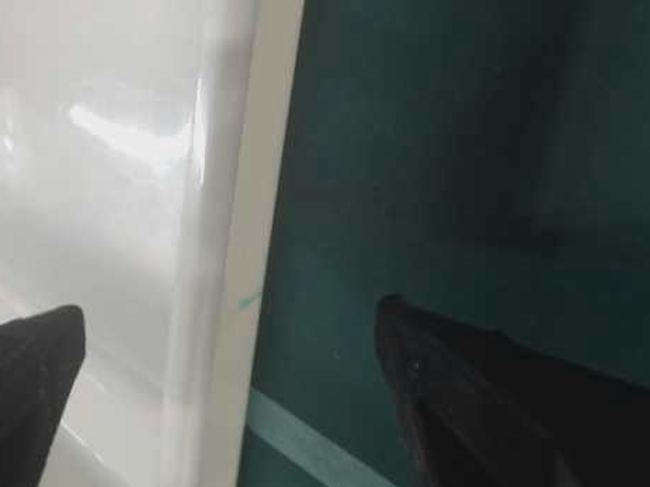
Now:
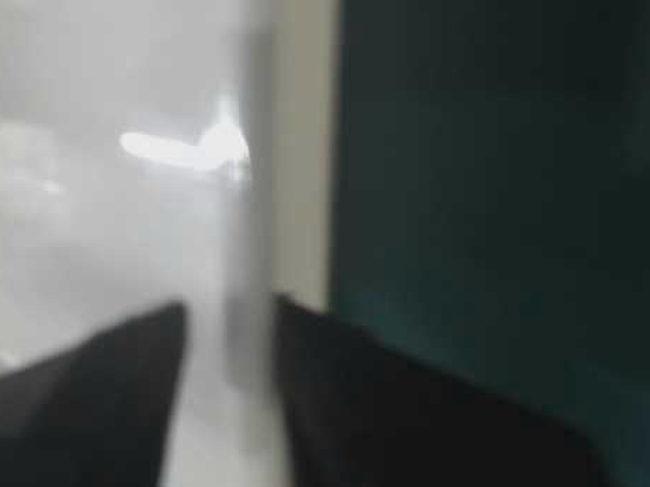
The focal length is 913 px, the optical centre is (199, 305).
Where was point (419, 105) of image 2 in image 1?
[369, 104]
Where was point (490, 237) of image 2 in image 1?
[419, 230]
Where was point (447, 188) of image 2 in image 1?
[386, 182]
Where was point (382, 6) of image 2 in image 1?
[347, 10]
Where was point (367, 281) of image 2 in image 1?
[303, 261]
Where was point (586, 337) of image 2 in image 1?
[492, 326]
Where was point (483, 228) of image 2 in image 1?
[414, 221]
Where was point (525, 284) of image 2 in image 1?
[445, 274]
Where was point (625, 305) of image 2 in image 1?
[528, 300]
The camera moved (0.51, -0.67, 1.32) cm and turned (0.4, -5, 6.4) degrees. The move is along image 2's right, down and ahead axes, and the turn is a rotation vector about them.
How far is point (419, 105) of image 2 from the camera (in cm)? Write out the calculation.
Match in image 1: (369, 104)
Lens distortion: small
With the camera's turn undone = (369, 104) rotated by (-0.4, 5, -6.4) degrees = (429, 84)
Disparity in y = 84 - 105 = -21 px
Pixels from centre = 84 - 305 = -221 px
Depth = (focal length * move down - pixels from centre * move ahead) / disparity = (913 * (-0.67) - (-221) * 1.32) / (-21) = (-611.71 - (-291.72)) / (-21) = -319.99 / (-21) = 15.2 cm
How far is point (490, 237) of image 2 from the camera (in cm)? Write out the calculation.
Match in image 1: (419, 230)
Lens distortion: small
With the camera's turn undone = (419, 230) rotated by (-0.4, 5, -6.4) degrees = (495, 205)
Disparity in y = 205 - 237 = -32 px
Pixels from centre = 205 - 305 = -100 px
Depth = (focal length * move down - pixels from centre * move ahead) / disparity = (913 * (-0.67) - (-100) * 1.32) / (-32) = (-611.71 - (-132)) / (-32) = -479.71 / (-32) = 15.0 cm
